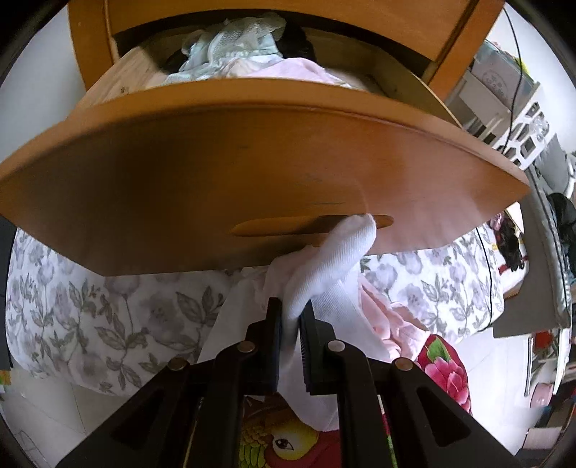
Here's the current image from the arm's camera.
Operator: Which is further into the scene, the spot at pixel <104, 302> or the spot at pixel <398, 200>?
Robot: The spot at pixel <104, 302>
Operator: Let me know the depth of the spot at pixel <113, 235>.
Robot: 3.6 inches
Operator: How far do you reckon the spot at pixel <398, 200> is from the spot at pixel <403, 369>?
Robot: 3.3 inches
Operator: Estimate the camera's range to the spot at pixel <304, 207>.
Robot: 4.0 inches
